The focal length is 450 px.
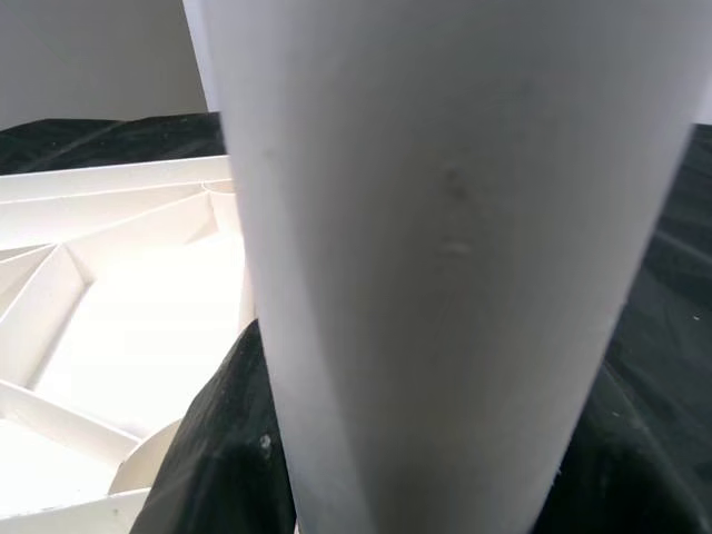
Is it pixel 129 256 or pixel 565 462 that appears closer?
pixel 565 462

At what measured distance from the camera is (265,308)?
61 mm

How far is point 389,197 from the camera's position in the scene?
0.050 m

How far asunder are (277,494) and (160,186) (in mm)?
286

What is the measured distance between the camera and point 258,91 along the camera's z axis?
50 mm

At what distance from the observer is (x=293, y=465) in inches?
2.52

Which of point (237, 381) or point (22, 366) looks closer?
point (237, 381)

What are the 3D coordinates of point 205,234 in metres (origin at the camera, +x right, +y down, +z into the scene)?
(-0.102, -0.016, 0.309)

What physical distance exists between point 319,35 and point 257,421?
0.048 metres

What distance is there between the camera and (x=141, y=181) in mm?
307

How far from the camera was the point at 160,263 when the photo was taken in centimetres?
29.1

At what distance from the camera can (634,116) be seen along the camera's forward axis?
54mm

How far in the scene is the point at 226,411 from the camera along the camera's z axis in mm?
63

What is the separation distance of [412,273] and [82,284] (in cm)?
28.3

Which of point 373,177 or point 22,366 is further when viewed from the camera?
point 22,366

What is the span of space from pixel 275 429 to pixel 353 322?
1.9cm

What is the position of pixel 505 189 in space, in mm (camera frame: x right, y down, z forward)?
(17, -7, 50)

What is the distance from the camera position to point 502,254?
5.3cm

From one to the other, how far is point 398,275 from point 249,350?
32mm

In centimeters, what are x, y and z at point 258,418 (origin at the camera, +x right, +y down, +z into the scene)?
(-1.3, 2.2, 6.1)

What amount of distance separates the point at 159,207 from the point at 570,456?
0.949 ft
